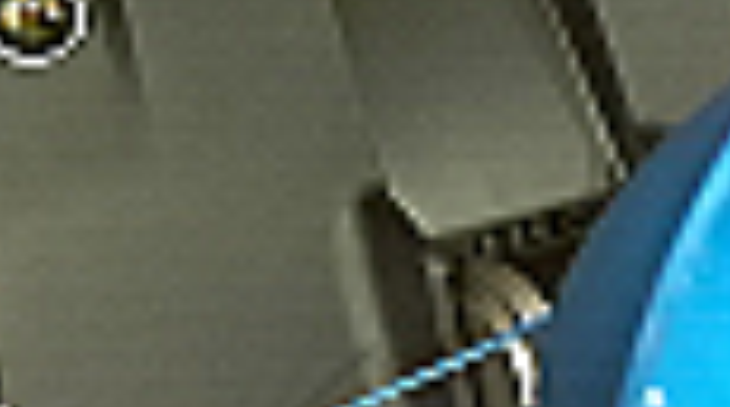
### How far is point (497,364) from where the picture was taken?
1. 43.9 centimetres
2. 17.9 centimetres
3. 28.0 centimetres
1

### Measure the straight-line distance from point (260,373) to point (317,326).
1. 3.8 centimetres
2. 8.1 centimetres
1

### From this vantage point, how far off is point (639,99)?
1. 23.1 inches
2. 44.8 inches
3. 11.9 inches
1

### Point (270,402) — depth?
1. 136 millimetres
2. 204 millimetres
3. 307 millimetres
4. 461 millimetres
4

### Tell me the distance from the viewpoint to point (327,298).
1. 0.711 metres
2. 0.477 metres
2

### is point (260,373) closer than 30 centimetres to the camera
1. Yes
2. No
2

